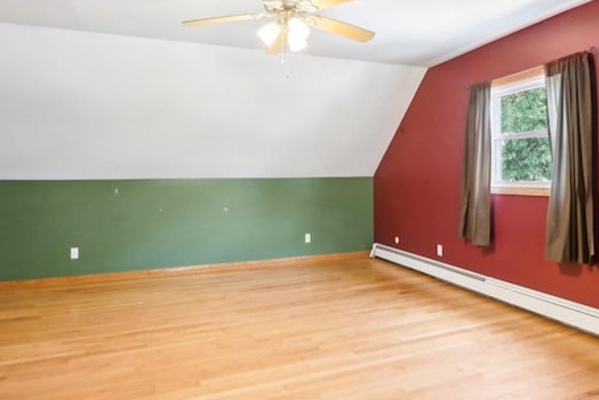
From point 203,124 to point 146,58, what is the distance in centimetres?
95

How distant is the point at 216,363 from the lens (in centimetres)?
258

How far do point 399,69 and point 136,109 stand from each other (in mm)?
2895

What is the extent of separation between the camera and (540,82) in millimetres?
3096

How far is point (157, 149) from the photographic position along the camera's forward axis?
178 inches

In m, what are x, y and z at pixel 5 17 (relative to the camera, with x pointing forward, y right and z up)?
(3.00, -2.20, 1.38)

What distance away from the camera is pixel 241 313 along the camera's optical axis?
3.51 meters

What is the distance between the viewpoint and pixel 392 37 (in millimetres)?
3390

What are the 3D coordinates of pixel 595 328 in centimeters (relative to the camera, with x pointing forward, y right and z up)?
(272, 213, -92)

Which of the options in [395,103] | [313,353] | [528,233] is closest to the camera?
[313,353]

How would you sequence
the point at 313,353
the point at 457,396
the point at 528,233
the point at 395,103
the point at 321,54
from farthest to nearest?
the point at 395,103 → the point at 321,54 → the point at 528,233 → the point at 313,353 → the point at 457,396

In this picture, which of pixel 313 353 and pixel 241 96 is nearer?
pixel 313 353

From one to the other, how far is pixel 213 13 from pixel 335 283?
9.75 ft

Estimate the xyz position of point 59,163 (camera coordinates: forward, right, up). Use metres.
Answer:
(4.42, -2.60, 0.41)

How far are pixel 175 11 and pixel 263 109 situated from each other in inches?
65.0

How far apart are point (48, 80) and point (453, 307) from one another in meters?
4.19

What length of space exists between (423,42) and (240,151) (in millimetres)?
2475

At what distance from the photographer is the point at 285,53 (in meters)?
3.74

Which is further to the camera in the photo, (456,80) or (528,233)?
(456,80)

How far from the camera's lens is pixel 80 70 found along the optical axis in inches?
141

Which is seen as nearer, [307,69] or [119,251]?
[307,69]

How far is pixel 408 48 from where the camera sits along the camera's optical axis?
3679 millimetres

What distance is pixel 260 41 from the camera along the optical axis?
3485mm
